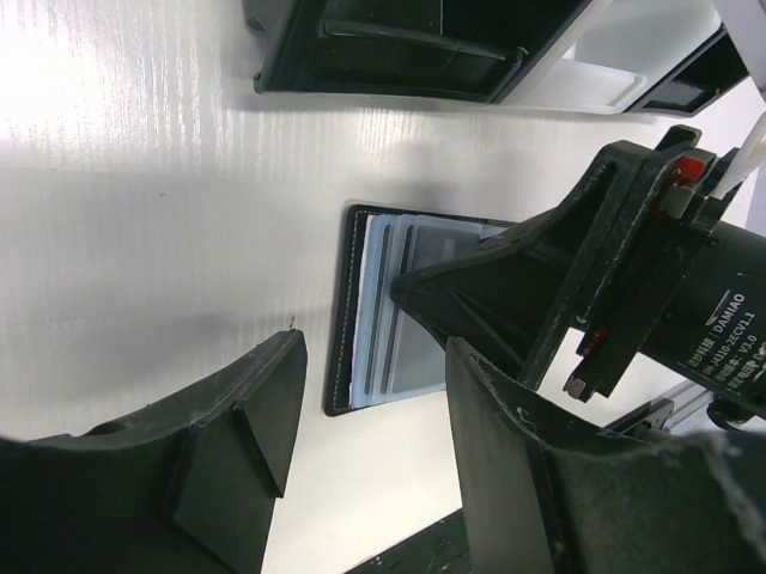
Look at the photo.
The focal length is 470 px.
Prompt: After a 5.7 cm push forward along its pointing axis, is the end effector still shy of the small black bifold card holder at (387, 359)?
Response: No.

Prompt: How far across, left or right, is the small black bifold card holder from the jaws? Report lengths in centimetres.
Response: Right by 0.3 cm.

